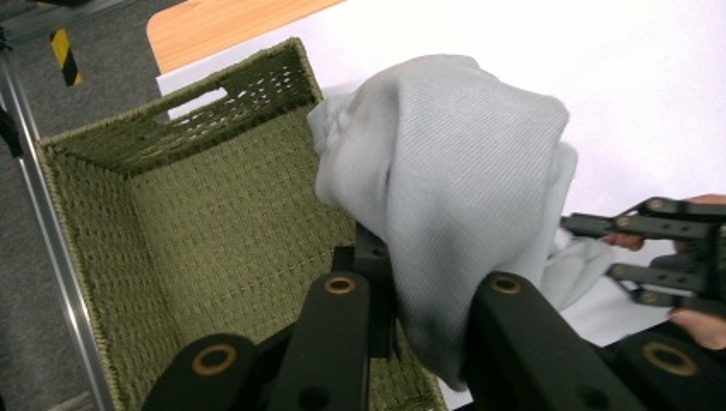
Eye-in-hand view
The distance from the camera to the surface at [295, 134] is 0.434m.
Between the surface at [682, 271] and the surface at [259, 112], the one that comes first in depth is the surface at [682, 271].
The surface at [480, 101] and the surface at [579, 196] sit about 0.420m from each other.
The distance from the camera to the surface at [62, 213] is 0.324m.
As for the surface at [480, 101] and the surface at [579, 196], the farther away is the surface at [579, 196].
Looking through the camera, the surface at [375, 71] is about 0.450m away.
